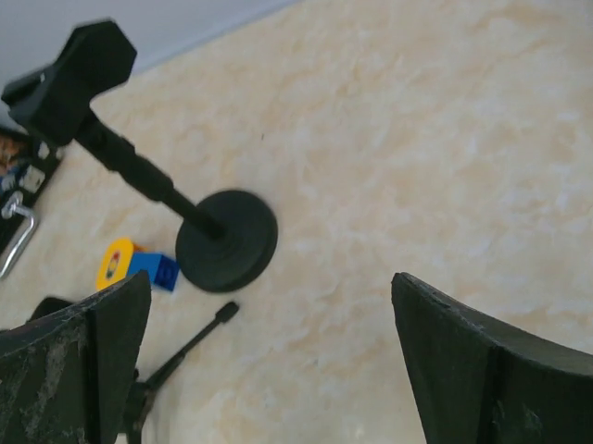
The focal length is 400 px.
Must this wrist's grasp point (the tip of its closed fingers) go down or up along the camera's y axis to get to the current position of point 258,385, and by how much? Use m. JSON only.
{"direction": "down", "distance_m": 0.116}

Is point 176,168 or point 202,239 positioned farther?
point 176,168

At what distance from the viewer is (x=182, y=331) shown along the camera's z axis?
0.38m

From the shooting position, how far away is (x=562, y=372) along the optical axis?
0.207 ft

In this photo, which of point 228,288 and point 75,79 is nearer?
point 75,79

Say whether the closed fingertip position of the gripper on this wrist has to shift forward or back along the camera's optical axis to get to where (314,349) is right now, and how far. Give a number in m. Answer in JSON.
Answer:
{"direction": "forward", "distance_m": 0.182}

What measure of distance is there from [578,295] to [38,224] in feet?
1.97

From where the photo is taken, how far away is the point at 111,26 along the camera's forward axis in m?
0.23

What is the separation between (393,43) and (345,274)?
26.3 centimetres

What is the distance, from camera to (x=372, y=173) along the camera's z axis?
381 mm

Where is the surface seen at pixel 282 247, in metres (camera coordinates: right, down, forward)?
(-0.014, 0.024, 0.381)

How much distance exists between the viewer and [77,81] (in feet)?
0.74

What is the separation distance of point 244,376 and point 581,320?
0.26 metres

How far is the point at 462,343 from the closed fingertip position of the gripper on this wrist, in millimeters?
73

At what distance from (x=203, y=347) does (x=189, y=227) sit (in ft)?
0.40

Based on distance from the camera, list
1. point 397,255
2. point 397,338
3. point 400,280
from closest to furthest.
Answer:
point 400,280
point 397,338
point 397,255

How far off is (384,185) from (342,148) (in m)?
0.06

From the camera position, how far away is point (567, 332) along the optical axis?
0.907 feet

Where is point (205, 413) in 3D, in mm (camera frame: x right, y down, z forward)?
(-79, 165, 339)

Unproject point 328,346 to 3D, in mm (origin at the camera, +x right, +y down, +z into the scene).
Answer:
(26, 102, 328)

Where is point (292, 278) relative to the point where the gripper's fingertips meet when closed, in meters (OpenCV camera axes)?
(0.006, 0.030, 0.215)

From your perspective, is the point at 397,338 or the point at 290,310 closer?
the point at 397,338

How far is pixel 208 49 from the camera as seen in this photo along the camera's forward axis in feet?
1.82

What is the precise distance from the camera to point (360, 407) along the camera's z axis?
300 millimetres

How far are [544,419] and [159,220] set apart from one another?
0.43 m

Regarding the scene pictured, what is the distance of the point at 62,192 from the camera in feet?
1.76

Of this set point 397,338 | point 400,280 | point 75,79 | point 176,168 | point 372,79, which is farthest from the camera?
point 176,168
